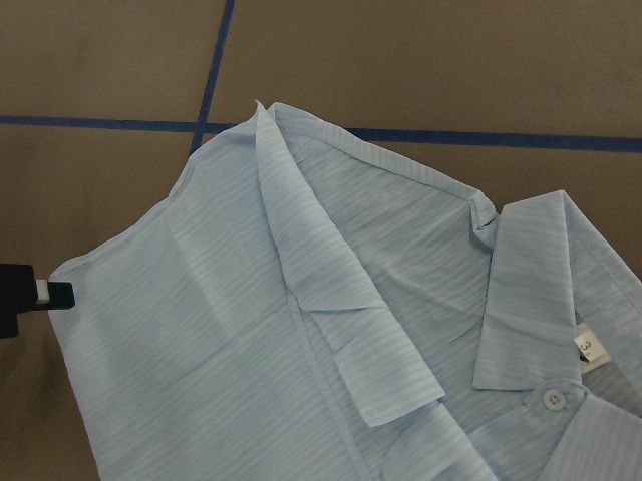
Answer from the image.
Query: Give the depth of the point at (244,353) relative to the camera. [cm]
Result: Approximately 34.8 centimeters.
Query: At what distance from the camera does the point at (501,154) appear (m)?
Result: Approximately 0.324 meters.
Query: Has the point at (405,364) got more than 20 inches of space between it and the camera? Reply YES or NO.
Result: NO.
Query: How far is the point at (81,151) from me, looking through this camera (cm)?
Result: Approximately 45.8 centimeters.
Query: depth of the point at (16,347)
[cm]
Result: Approximately 42.4 centimeters.
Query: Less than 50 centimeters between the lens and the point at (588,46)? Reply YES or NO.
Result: YES.
